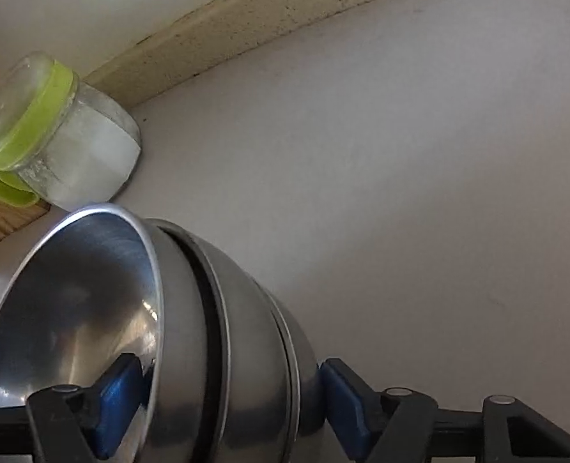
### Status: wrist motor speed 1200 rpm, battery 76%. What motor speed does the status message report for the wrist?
The wrist motor speed is 1200 rpm.

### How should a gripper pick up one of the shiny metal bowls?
Pinch it by the rim

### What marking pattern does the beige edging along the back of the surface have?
Small dark speckles

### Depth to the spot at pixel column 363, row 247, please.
Close to 200 mm.

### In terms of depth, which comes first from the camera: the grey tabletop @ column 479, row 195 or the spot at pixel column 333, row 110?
That's the grey tabletop @ column 479, row 195.

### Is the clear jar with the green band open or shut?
Shut

